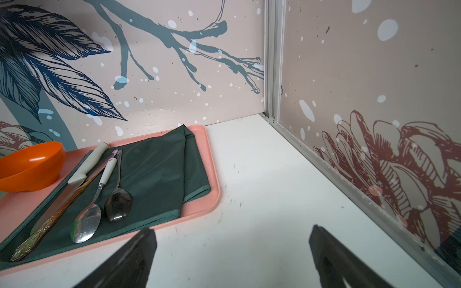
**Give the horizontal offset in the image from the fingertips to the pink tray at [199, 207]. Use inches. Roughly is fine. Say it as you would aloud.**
Left by two inches

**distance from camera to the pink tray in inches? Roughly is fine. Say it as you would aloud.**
Ten inches

